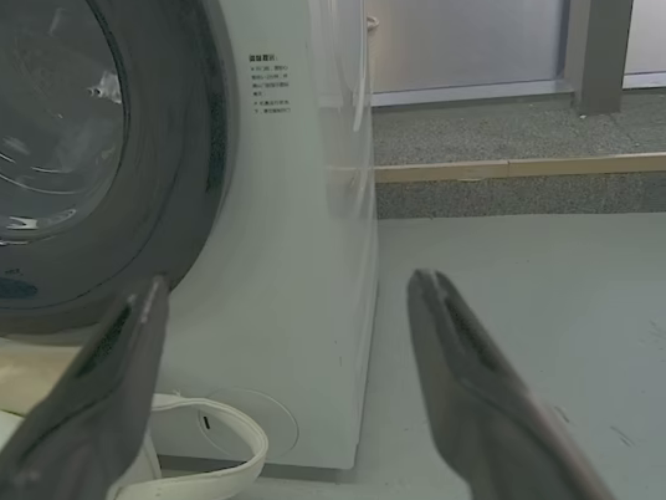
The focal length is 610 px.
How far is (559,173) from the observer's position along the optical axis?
1189mm

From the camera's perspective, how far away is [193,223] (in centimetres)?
51.0

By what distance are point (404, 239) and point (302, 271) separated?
650 mm

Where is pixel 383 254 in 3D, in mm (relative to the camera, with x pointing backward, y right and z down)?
(-1156, 91, 8)

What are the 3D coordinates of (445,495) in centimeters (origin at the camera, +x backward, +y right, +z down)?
(-70.5, 12.2, 26.9)

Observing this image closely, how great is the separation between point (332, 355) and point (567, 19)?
3.519ft

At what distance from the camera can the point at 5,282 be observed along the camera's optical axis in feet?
1.926

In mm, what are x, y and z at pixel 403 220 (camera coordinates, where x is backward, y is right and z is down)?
(-1270, 141, -59)

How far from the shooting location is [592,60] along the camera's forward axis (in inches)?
50.12

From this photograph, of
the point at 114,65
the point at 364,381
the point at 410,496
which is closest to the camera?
the point at 114,65

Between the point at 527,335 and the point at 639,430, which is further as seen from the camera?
the point at 527,335

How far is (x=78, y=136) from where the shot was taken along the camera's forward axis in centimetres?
56.9

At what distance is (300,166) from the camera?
51.9 centimetres

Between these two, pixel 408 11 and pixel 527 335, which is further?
pixel 408 11

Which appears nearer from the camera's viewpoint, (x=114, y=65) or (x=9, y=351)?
(x=114, y=65)

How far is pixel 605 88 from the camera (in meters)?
1.302

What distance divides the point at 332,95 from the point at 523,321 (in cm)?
55.4

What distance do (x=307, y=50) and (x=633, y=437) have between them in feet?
1.974

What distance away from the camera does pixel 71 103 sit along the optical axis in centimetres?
55.2

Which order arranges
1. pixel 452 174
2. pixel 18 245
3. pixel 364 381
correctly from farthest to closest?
1. pixel 452 174
2. pixel 364 381
3. pixel 18 245

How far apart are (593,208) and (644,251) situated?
155 mm

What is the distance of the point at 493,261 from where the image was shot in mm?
1112

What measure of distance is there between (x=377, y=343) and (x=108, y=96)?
1.835 feet
